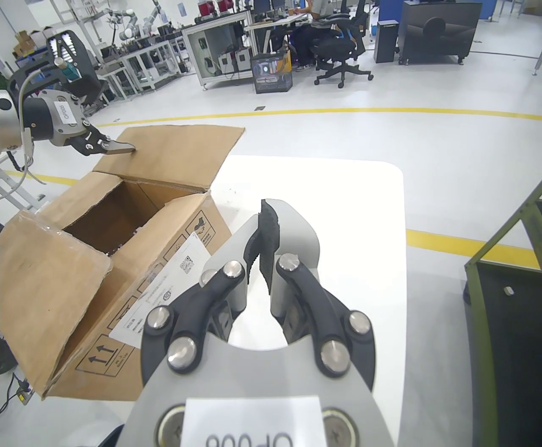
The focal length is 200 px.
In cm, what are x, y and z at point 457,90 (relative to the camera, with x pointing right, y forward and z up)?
(192.5, 187.1, 126.1)

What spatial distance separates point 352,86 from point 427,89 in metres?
0.77

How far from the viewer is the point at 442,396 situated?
58.1 centimetres

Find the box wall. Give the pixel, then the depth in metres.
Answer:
(139, 258), 0.223 metres

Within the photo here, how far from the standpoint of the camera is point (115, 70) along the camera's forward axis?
154.43 inches

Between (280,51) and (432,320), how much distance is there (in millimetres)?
2970

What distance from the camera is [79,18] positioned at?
368.0 centimetres

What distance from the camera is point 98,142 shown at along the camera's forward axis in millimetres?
311

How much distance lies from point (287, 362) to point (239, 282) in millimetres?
34

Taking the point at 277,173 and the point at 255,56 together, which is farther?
the point at 255,56

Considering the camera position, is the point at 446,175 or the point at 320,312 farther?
the point at 446,175

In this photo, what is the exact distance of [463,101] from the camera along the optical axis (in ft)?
5.65

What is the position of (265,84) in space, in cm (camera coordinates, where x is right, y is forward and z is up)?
(-1.8, 265.0, 173.2)

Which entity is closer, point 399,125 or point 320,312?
point 320,312

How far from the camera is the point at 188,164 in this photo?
29.4 centimetres

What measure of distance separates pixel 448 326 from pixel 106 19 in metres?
6.92

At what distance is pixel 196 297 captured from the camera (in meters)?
0.07

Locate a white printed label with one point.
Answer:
(169, 280)

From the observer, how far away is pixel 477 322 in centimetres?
61.4
